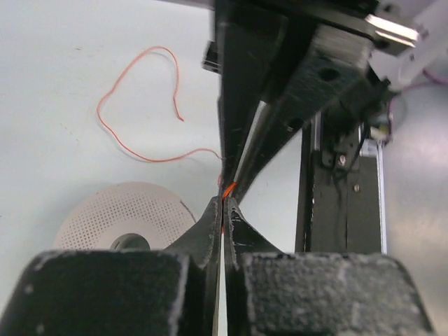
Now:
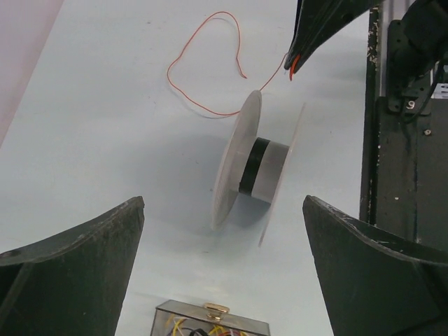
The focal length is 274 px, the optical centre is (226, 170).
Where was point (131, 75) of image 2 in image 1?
[51, 106]
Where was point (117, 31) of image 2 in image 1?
[39, 54]
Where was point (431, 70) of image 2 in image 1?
[359, 128]
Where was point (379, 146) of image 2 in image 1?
[313, 200]
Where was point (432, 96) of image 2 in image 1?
[360, 152]
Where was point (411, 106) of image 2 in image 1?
[342, 162]
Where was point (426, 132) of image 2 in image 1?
[355, 188]
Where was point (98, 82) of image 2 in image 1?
[8, 111]
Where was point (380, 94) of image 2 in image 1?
[315, 147]
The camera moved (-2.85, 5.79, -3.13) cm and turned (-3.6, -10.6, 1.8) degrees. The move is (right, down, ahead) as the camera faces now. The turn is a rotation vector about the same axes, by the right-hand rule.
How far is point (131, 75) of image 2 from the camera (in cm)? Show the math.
Same point in image 1: (51, 106)
Lens distortion: small
Corrected for the turn = (51, 106) rotated by (3.6, 10.6, -1.8) degrees = (112, 99)
Disparity in y = 99 - 75 = 24 px
Pixels from centre = 99 - 170 = -71 px
Depth = (focal length × move down - pixels from centre × move ahead) / disparity = (274 × 5.79 - (-71) × (-3.13)) / 24 = (1586.46 - 222.23) / 24 = 1364.23 / 24 = 56.8 cm
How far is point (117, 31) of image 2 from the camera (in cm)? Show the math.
Same point in image 1: (39, 54)
Lens distortion: small
Corrected for the turn = (39, 54) rotated by (3.6, 10.6, -1.8) degrees = (99, 51)
Disparity in y = 51 - 31 = 20 px
Pixels from centre = 51 - 170 = -119 px
Depth = (focal length × move down - pixels from centre × move ahead) / disparity = (274 × 5.79 - (-119) × (-3.13)) / 20 = (1586.46 - 372.47) / 20 = 1213.99 / 20 = 60.7 cm
